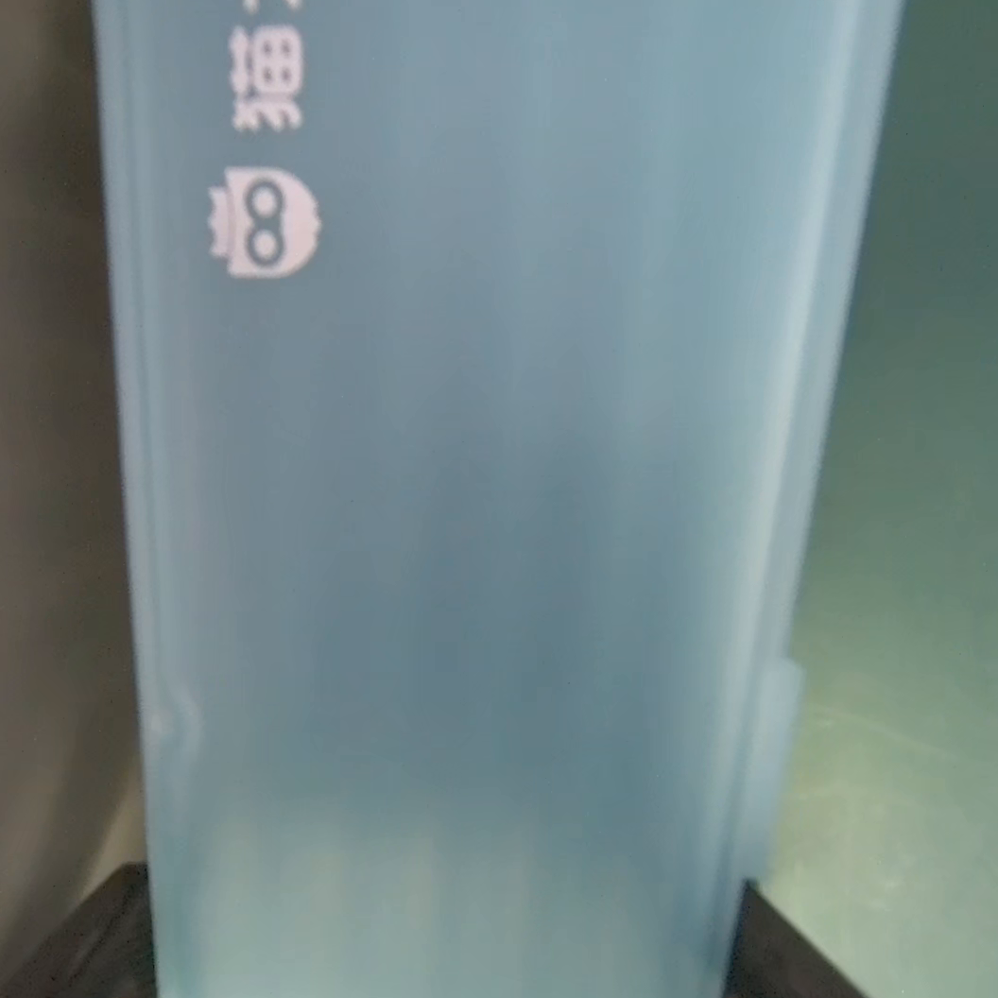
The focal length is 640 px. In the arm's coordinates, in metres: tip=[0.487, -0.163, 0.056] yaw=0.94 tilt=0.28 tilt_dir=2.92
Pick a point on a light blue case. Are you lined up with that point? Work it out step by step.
Light blue case: at (593, 147)
Going straight down, the gripper lands at: (427, 756)
Offset right in the image ≈ 0.020 m
Offset up in the image ≈ 0.094 m
Image right, in the arm's axes = (cos(yaw), sin(yaw)) = (cos(0.94), sin(0.94)) = (0.590, 0.808)
Image up, in the arm's axes = (-sin(yaw), cos(yaw)) = (-0.808, 0.590)
Move = offset right × image right + offset up × image up = 0.020 × (0.590, 0.808) + 0.094 × (-0.808, 0.590) = (-0.064, 0.072) m
Target = tip + move = (0.487, -0.163) + (-0.064, 0.072) = (0.423, -0.091) m
Length of the move = √((-0.064)² + 0.072²) = 0.096 m
Lined up (within 0.02 m)? 0.096 ≥ 0.02, so no
